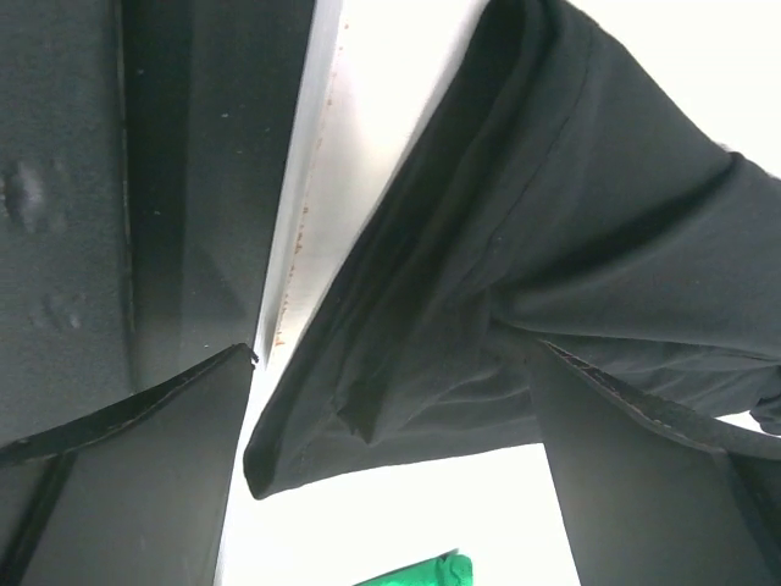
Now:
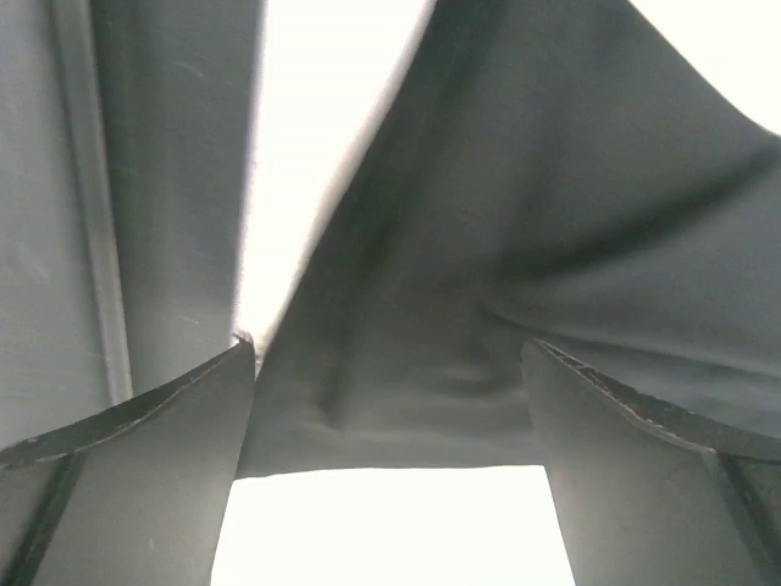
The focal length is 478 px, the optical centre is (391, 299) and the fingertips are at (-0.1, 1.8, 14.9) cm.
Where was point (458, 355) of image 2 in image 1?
[470, 359]
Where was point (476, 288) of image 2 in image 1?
[488, 302]
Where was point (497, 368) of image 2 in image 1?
[504, 367]
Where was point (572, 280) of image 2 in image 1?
[571, 289]
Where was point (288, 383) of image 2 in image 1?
[314, 399]
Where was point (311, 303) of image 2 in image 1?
[336, 326]
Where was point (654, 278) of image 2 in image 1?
[636, 280]
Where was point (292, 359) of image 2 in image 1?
[316, 376]
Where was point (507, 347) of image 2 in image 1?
[513, 348]
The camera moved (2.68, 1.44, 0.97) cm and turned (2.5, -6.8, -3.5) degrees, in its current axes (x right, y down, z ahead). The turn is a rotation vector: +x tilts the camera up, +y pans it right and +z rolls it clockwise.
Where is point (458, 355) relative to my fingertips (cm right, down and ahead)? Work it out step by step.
Match in image 1: (470, 359)
Lens distortion: small
Without the rotation = (470, 359) rotated by (-2.5, 6.8, 3.5) degrees = (526, 389)
Shift in x = 526 - 458 = 68 px
Pixels from centre = 526 - 391 = 135 px
Depth = (focal length × move right - pixels from centre × move ahead) / shift = (478 × 2.68 - 135 × 0.97) / 68 = (1281.04 - 130.95) / 68 = 1150.09 / 68 = 16.9 cm
Right of the camera = (x - centre x) × depth / focal length = (458 - 391) × 16.9 / 478 = 2.4 cm
Down from the camera = (y - centre y) × depth / focal length = (355 - 299) × 16.9 / 478 = 2.0 cm
From the fingertips = (right, down, depth) - fingertips = (2.4, 2.0, 16.9) - (-0.1, 1.8, 14.9) = (2.5, 0.2, 2.0) cm
Between the fingers? maybe
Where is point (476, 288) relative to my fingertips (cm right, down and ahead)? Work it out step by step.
Match in image 1: (488, 302)
Lens distortion: small
Without the rotation = (488, 302) rotated by (-2.5, 6.8, 3.5) degrees = (548, 331)
Shift in x = 548 - 476 = 72 px
Pixels from centre = 548 - 391 = 157 px
Depth = (focal length × move right - pixels from centre × move ahead) / shift = (478 × 2.68 - 157 × 0.97) / 72 = (1281.04 - 152.29) / 72 = 1128.75 / 72 = 15.7 cm
Right of the camera = (x - centre x) × depth / focal length = (476 - 391) × 15.7 / 478 = 2.8 cm
Down from the camera = (y - centre y) × depth / focal length = (288 - 299) × 15.7 / 478 = -0.4 cm
From the fingertips = (right, down, depth) - fingertips = (2.8, -0.4, 15.7) - (-0.1, 1.8, 14.9) = (2.9, -2.2, 0.8) cm
Between the fingers? no
